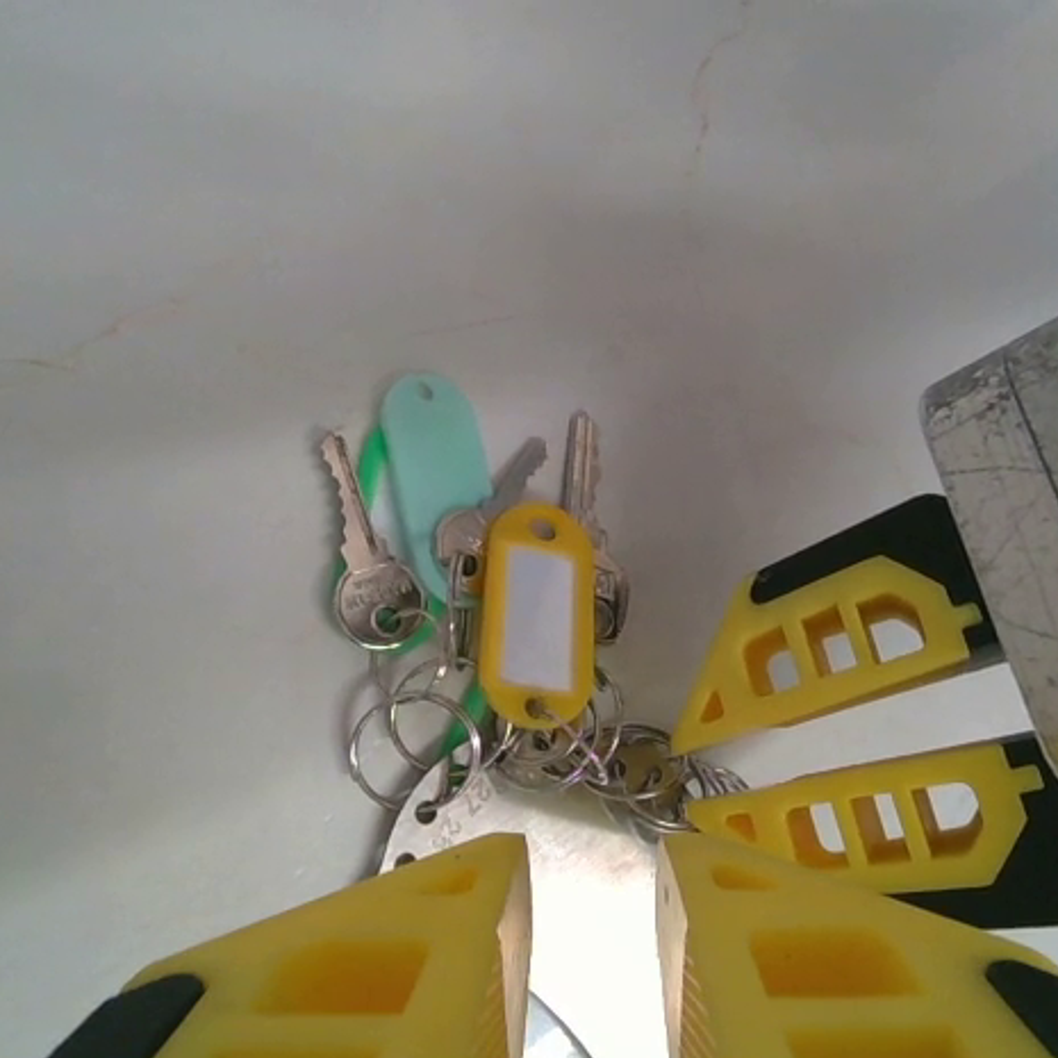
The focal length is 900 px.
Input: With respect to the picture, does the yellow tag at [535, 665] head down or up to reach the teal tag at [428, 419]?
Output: up
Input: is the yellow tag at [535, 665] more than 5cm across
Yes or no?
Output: no
